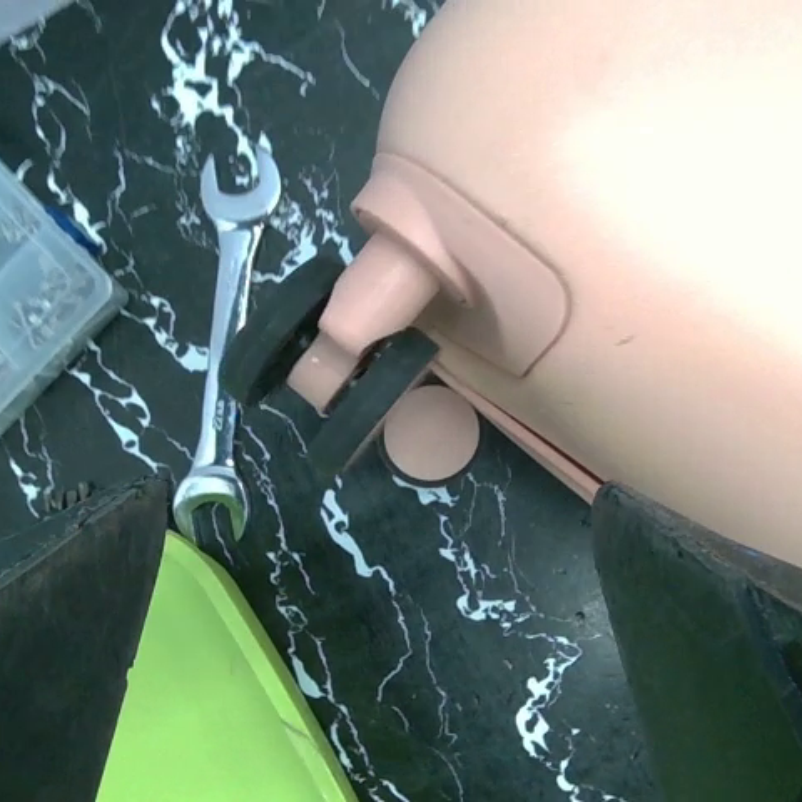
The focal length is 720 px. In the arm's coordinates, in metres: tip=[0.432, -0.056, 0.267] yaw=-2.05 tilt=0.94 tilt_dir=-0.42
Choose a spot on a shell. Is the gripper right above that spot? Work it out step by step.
Shell: pixel (761, 218)
Where the gripper would land: (419, 467)
Error right in the picture ~ 0.086 m
Error up in the picture ~ 0.060 m
Picture right, in the arm's axes = (cos(yaw), sin(yaw)) = (cos(-2.05), sin(-2.05)) = (-0.461, -0.887)
Picture up, in the arm's axes = (-sin(yaw), cos(yaw)) = (0.887, -0.461)
Move = error right * picture right + error up * picture up = 0.086 * (-0.461, -0.887) + 0.060 * (0.887, -0.461) = (0.014, -0.104) m
Goal = tip + move = (0.432, -0.056) + (0.014, -0.104) = (0.446, -0.160) m
Length of the move = sqrt(0.014**2 + (-0.104)**2) = 0.105 m
Lined up (within 0.02 m)? 0.105 >= 0.02, so no
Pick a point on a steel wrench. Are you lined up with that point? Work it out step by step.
Steel wrench: pixel (231, 288)
Where the gripper would land: (419, 467)
Error right in the picture ~ -0.106 m
Error up in the picture ~ 0.100 m
Picture right, in the arm's axes = (cos(yaw), sin(yaw)) = (cos(-2.05), sin(-2.05)) = (-0.461, -0.887)
Picture up, in the arm's axes = (-sin(yaw), cos(yaw)) = (0.887, -0.461)
Move = error right * picture right + error up * picture up = -0.106 * (-0.461, -0.887) + 0.100 * (0.887, -0.461) = (0.138, 0.048) m
Goal = tip + move = (0.432, -0.056) + (0.138, 0.048) = (0.570, -0.008) m
Length of the move = sqrt(0.138**2 + 0.048**2) = 0.146 m
Lined up (within 0.02 m)? 0.146 >= 0.02, so no
